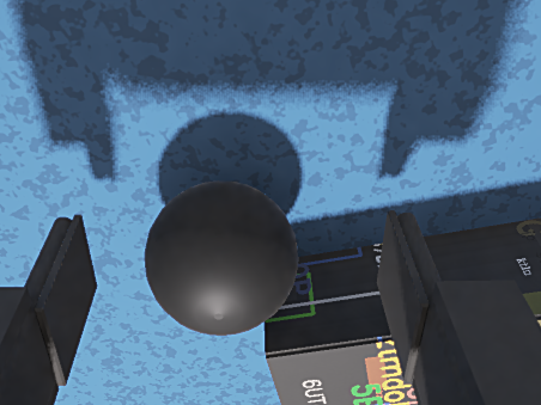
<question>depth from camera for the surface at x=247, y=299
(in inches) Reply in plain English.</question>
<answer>The surface at x=247, y=299 is at a depth of 5.2 inches.</answer>
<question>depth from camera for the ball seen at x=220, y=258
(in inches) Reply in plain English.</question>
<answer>The ball seen at x=220, y=258 is at a depth of 5.0 inches.</answer>
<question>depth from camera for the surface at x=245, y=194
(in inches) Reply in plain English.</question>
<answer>The surface at x=245, y=194 is at a depth of 5.5 inches.</answer>
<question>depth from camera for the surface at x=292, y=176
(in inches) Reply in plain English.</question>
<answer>The surface at x=292, y=176 is at a depth of 6.2 inches.</answer>
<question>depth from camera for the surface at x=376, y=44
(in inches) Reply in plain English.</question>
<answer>The surface at x=376, y=44 is at a depth of 5.3 inches.</answer>
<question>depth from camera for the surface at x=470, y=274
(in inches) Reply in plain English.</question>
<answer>The surface at x=470, y=274 is at a depth of 6.2 inches.</answer>
